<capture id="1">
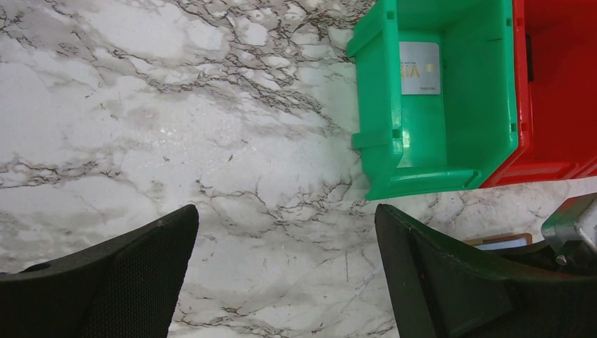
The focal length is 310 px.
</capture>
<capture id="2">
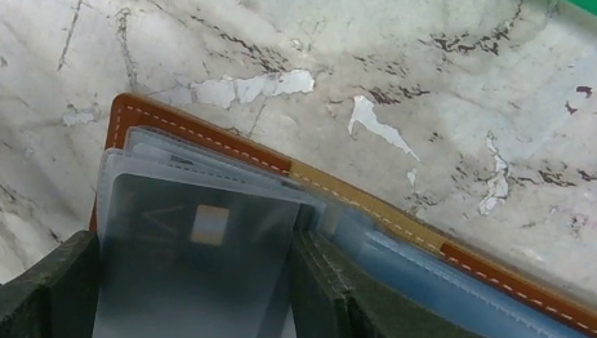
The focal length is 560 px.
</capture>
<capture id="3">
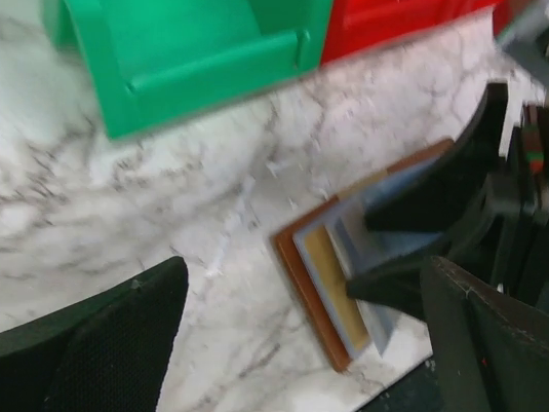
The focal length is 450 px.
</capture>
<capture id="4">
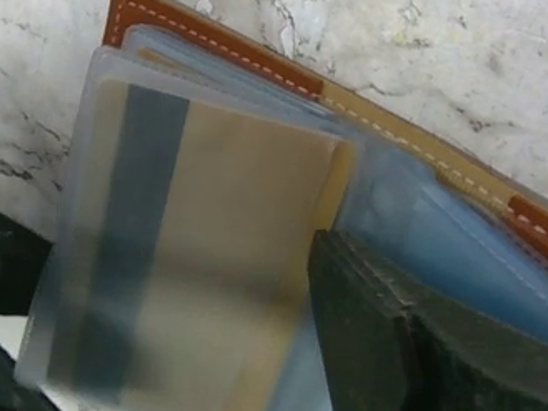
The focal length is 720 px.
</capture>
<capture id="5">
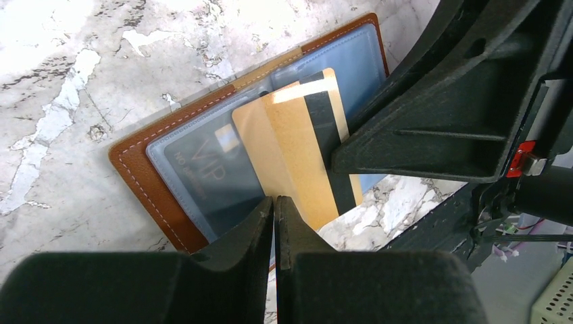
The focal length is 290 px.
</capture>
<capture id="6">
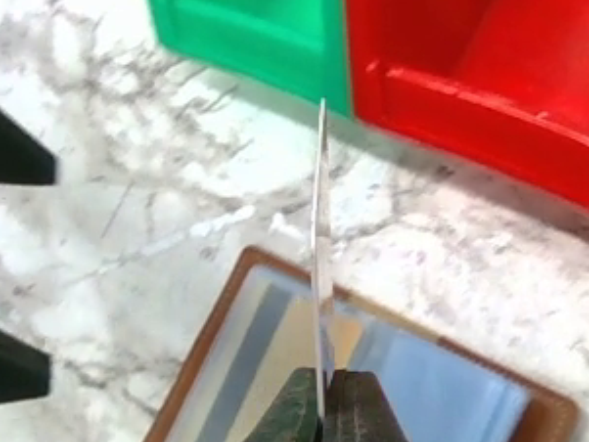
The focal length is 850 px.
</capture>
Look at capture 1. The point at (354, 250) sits 31cm from the camera.
